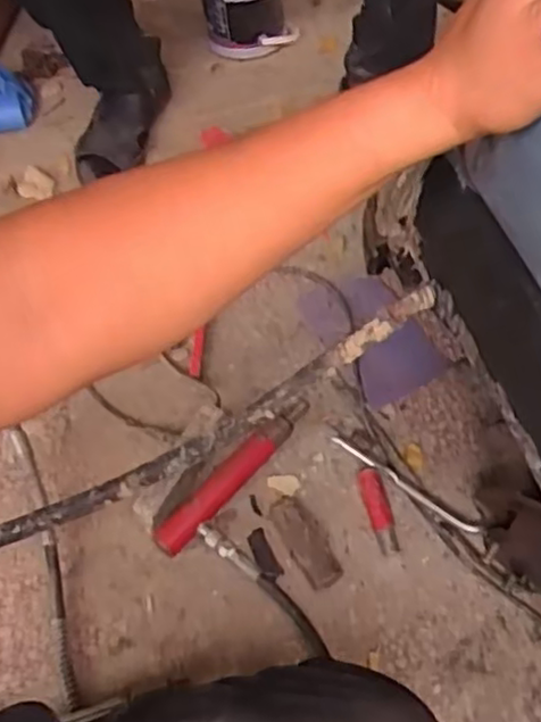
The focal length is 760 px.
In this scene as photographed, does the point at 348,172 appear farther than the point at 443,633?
No

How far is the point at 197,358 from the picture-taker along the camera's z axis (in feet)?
3.636

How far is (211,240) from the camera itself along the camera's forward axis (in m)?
0.390

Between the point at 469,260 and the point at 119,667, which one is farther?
the point at 119,667

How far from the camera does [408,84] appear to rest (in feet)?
1.294

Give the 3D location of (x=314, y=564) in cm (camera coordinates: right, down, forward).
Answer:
(5.3, 24.4, 90.7)

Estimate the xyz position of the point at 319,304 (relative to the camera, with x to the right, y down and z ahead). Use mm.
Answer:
(76, -86, 1155)

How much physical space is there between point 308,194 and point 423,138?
0.217 feet

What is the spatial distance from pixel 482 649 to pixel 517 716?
77 millimetres

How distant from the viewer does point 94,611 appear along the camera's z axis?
923mm

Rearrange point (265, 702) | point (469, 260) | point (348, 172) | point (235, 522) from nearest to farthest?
point (348, 172) → point (469, 260) → point (265, 702) → point (235, 522)

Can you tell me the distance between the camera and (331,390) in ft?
3.477

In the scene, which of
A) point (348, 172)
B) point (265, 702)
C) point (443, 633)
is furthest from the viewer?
point (443, 633)

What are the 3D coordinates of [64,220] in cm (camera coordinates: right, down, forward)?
(-10.3, -7.0, 38.5)

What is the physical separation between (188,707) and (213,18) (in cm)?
122.7

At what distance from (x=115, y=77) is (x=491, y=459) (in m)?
0.848

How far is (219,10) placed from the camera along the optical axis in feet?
4.587

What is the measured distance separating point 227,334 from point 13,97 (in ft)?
2.090

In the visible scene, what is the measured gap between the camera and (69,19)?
3.821ft

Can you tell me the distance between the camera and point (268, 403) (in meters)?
0.615

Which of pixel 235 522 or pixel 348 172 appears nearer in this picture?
pixel 348 172

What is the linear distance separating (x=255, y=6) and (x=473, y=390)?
0.823 metres

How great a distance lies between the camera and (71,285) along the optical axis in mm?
373
